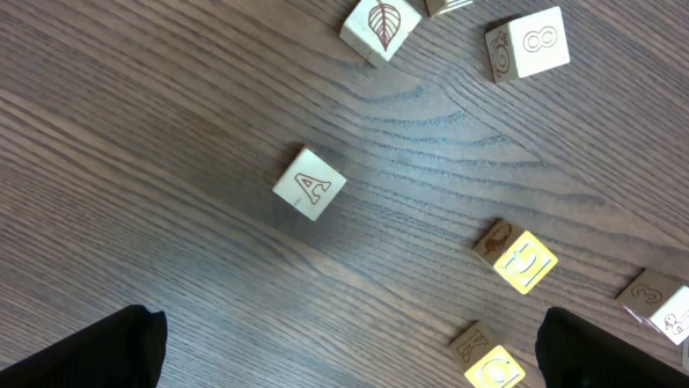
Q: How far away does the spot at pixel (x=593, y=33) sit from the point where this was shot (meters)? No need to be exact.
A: ~0.23 meters
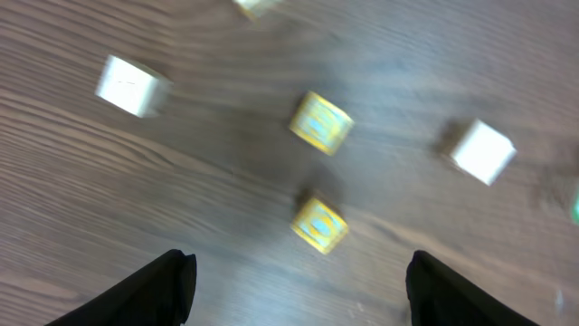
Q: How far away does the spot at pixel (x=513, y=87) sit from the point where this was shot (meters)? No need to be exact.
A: ~0.22 meters
